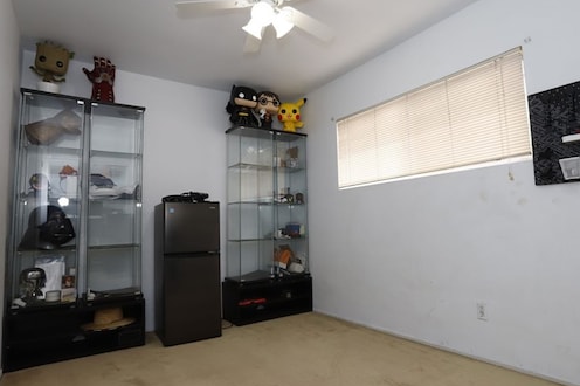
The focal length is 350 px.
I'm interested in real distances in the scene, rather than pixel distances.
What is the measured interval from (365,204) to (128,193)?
89.3 inches

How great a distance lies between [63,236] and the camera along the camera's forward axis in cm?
301

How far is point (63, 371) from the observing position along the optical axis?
2628mm

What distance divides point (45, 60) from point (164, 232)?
69.0 inches

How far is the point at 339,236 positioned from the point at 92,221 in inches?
94.4

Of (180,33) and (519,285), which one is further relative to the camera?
(180,33)

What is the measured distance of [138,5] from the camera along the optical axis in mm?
2644

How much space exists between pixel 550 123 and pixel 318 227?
2.54 m

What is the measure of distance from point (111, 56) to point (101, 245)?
1752 mm

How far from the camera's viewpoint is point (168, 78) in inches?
155

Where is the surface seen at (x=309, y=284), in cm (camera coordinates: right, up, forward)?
(24, -109, 419)

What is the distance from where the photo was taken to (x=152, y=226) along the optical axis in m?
3.72

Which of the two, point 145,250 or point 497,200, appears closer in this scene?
point 497,200

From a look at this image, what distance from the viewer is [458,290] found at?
8.66 feet

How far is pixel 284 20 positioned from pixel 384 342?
103 inches

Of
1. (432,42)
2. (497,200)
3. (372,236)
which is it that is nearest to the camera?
(497,200)

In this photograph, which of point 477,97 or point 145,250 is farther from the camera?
point 145,250

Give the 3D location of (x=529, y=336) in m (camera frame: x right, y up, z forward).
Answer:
(1.55, -0.93, 2.21)

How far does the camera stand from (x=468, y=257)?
2590mm

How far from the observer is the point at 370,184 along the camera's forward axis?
3.51m

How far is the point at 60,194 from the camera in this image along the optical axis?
10.2 ft

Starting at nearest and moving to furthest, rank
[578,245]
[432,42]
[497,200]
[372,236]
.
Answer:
[578,245]
[497,200]
[432,42]
[372,236]

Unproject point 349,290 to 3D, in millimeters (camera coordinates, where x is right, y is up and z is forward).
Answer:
(626, -1022, 3682)
